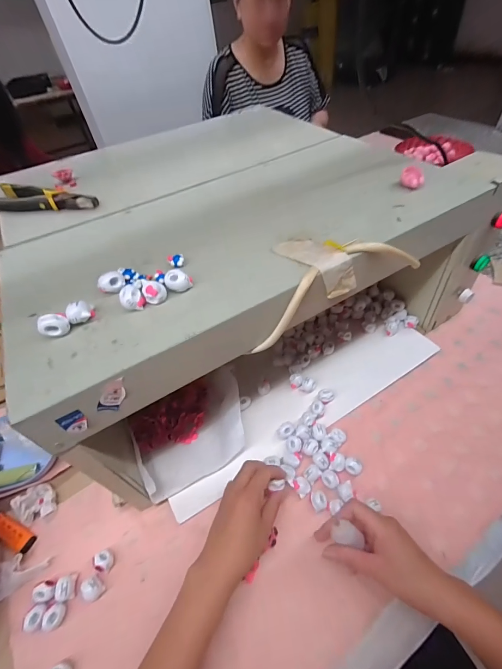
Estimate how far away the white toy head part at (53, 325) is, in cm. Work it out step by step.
Edges: (36, 325), (71, 325)
Physical size: about 3.2 cm
Size in pixels = 71 - 36 = 35 px
Focal length: about 320 px
Depth = focal length * physical size / size in pixels = 320 * 3.2 / 35 = 29.3 cm
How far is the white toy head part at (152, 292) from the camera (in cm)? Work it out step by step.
Edges: (141, 292), (167, 292)
Physical size: about 2.6 cm
Size in pixels = 167 - 141 = 26 px
Depth = focal length * physical size / size in pixels = 320 * 2.6 / 26 = 32.0 cm
